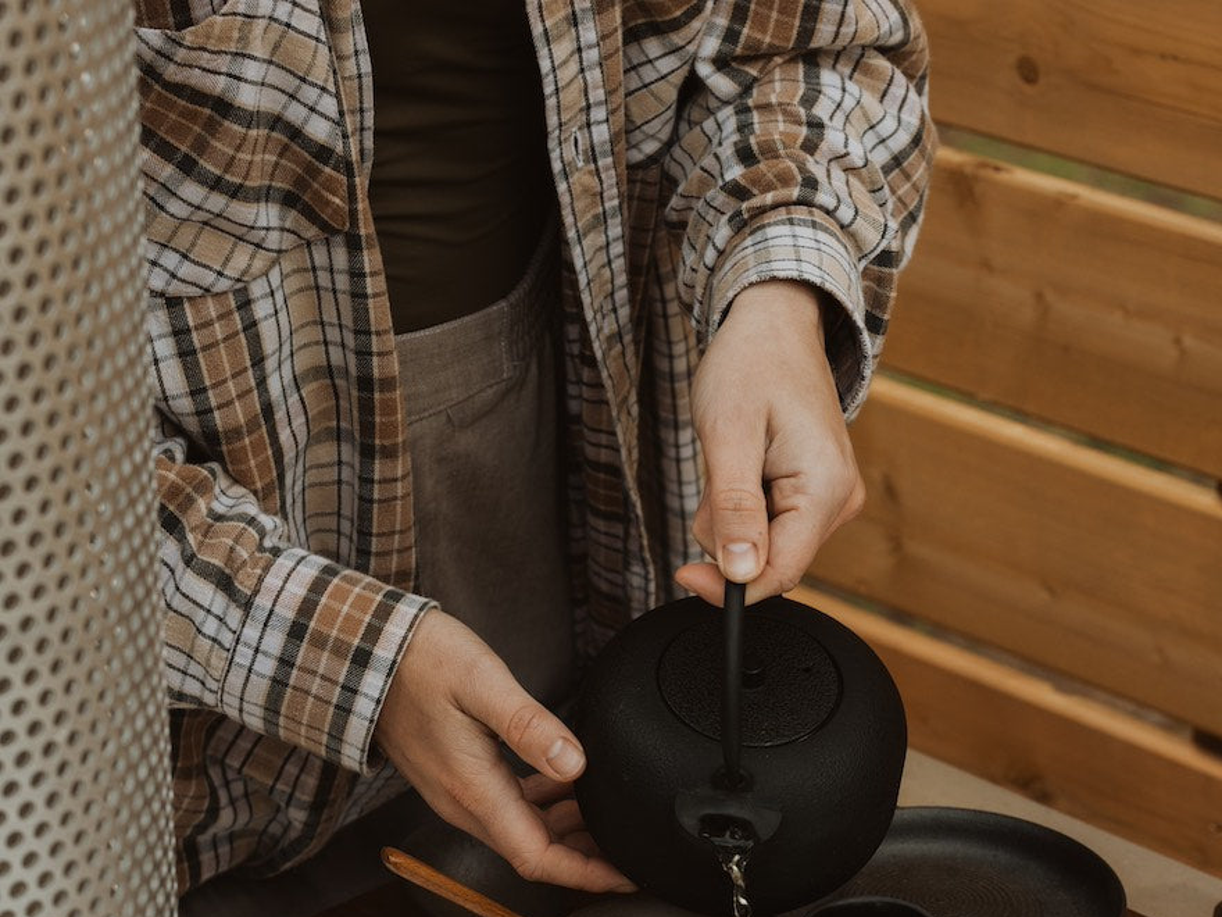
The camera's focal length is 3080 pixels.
- the black cast iron teapot width, estimated: 0.15 meters
- the black ceramic plate depth: 1.58 meters
